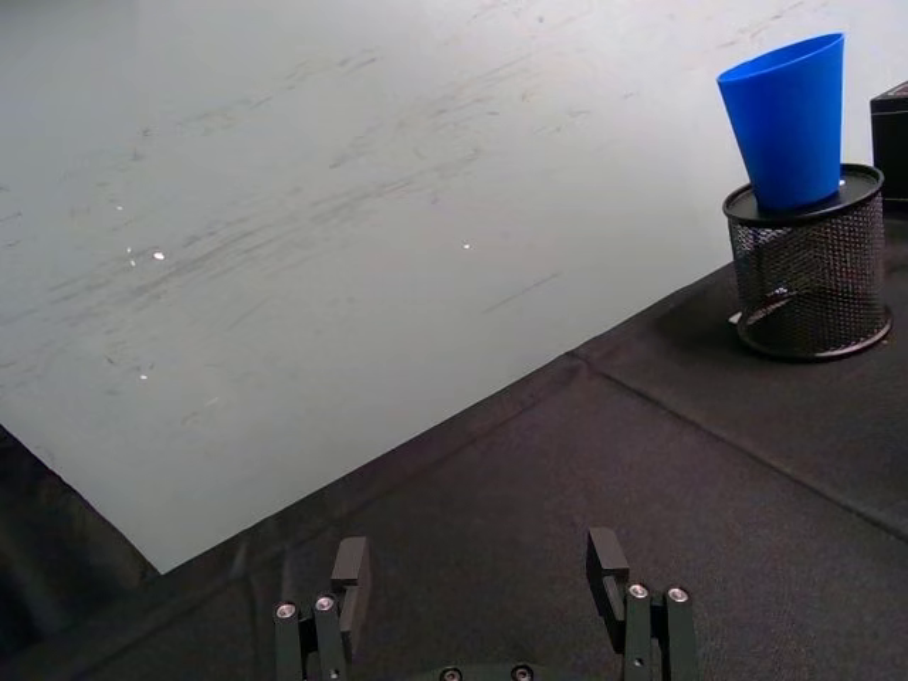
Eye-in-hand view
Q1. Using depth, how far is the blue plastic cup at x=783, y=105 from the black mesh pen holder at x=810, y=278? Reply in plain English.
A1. Straight-line distance, the blue plastic cup at x=783, y=105 to the black mesh pen holder at x=810, y=278: 10.2 cm.

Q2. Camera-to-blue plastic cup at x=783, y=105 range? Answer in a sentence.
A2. The range from the camera to the blue plastic cup at x=783, y=105 is 30.1 cm.

